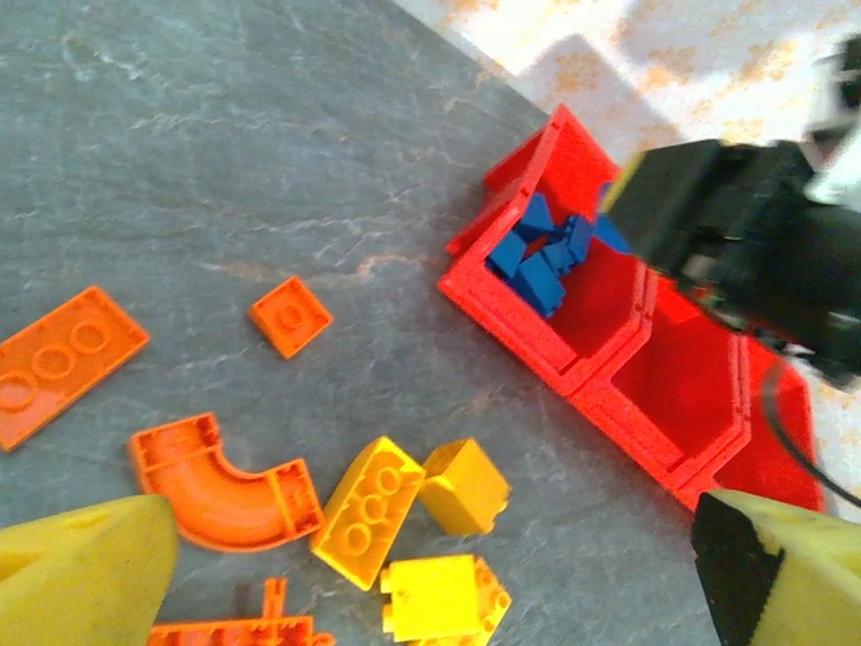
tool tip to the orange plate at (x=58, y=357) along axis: 10.8 cm.
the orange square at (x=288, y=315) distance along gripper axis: 18.0 cm.
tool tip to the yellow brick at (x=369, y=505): 17.3 cm.
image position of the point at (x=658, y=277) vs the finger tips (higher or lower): Higher.
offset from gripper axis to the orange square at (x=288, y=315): Left by 7.4 cm; down by 4.4 cm.
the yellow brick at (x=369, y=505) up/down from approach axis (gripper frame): Down by 11.9 cm.
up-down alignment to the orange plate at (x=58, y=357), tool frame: Down by 2.9 cm.
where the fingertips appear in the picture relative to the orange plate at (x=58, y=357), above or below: Below.
